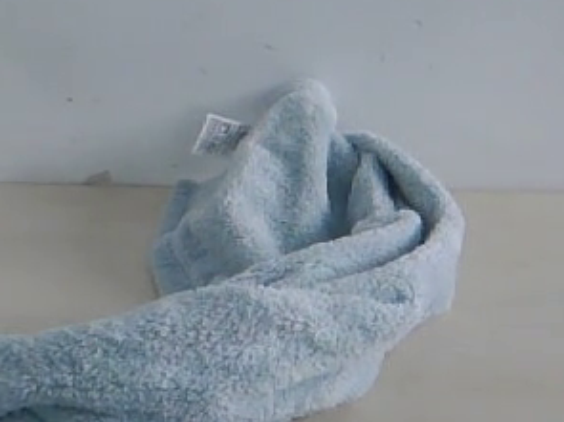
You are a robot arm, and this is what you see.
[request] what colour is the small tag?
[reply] white with dark print
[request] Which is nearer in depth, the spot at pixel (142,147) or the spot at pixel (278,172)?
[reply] The spot at pixel (278,172) is in front.
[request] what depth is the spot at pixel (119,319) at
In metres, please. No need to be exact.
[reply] Around 0.38 m.
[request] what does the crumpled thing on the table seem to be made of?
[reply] it looks like soft, fluffy terry cloth.
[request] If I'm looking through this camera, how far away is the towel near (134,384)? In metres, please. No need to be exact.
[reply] The camera is 0.37 m from the towel near (134,384).
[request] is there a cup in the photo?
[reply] no, there's no cup in view.
